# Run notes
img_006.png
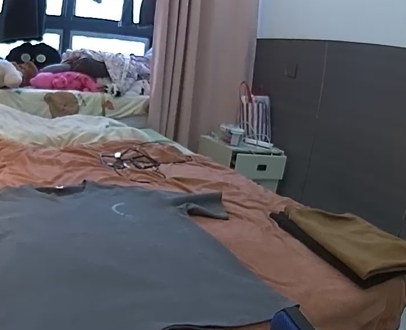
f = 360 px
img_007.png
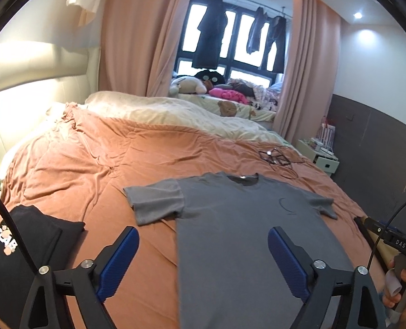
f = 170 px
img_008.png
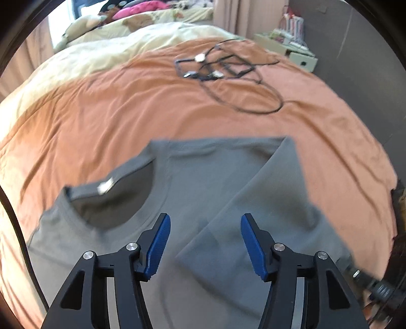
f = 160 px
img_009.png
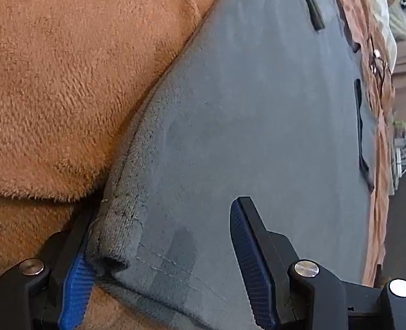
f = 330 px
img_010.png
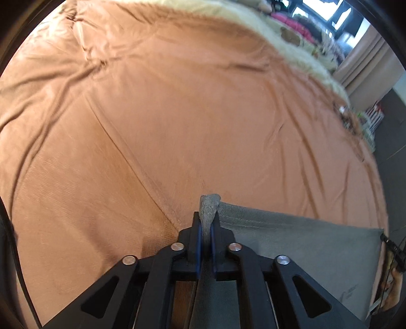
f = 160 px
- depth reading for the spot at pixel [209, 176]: 6 inches
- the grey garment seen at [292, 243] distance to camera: 6 inches
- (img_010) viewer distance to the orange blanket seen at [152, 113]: 7 inches
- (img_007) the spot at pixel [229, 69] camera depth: 86 inches
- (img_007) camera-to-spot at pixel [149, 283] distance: 11 inches
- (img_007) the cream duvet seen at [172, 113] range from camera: 39 inches
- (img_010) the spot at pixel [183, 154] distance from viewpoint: 6 inches
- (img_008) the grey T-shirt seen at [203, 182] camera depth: 7 inches
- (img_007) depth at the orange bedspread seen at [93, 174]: 21 inches
